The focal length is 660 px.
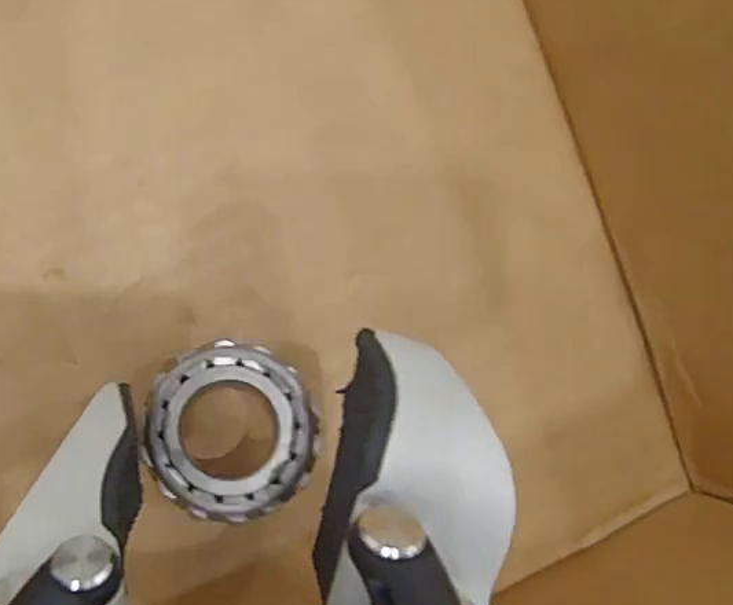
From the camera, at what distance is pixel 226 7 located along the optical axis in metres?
0.147

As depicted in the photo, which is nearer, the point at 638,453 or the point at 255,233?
the point at 255,233

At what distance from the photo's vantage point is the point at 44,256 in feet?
0.445

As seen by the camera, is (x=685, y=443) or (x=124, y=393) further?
(x=685, y=443)

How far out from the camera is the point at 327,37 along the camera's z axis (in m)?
0.153

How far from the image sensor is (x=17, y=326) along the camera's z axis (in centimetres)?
13.4

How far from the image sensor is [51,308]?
13.6 centimetres

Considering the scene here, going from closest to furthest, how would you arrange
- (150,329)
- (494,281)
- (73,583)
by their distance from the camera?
(73,583) < (150,329) < (494,281)

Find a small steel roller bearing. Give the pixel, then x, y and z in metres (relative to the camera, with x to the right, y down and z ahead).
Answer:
(227, 436), at (-0.032, 0.031, 0.146)

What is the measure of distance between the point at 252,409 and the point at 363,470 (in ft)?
0.186

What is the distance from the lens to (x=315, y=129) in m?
0.153

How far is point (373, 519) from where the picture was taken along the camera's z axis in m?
0.087

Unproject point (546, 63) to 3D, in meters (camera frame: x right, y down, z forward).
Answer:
(0.039, -0.054, 0.167)

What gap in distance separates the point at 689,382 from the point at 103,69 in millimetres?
149

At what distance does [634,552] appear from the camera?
0.542 feet

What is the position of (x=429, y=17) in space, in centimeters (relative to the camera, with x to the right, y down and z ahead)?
(1.3, -6.3, 16.0)

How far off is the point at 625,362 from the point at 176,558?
11.9cm

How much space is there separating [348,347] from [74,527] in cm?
8.3
